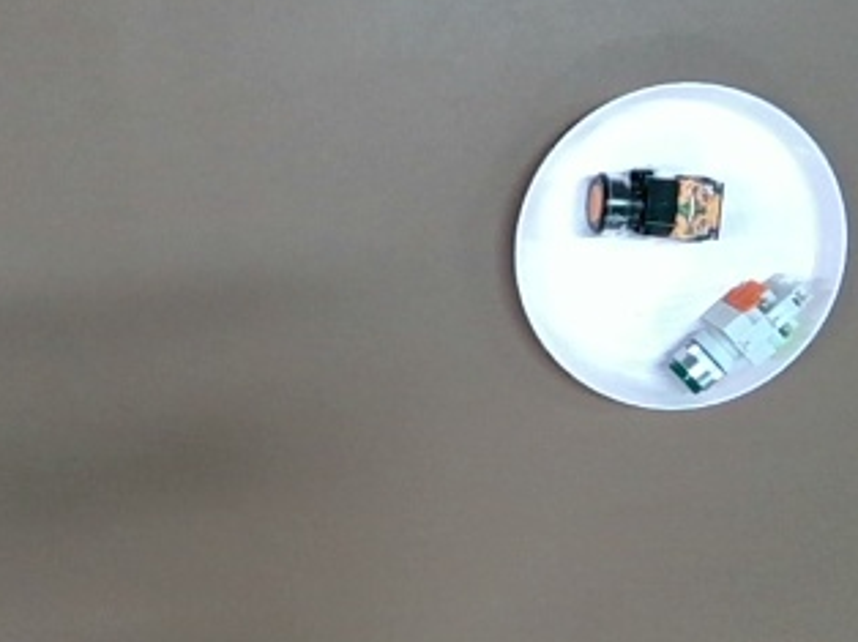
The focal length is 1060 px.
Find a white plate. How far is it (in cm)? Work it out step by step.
Position in the image: (610, 301)
Opposite edges: (562, 365), (799, 127)
Size in pixels = sqrt((799 - 562)^2 + (365 - 127)^2) = 336 px
Actual size: about 18.6 cm
Depth = focal length * actual size / size in pixels = 1060 * 18.6 / 336 = 58.7 cm
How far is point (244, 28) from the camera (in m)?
0.597
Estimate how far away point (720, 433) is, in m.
0.627
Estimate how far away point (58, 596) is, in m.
0.659
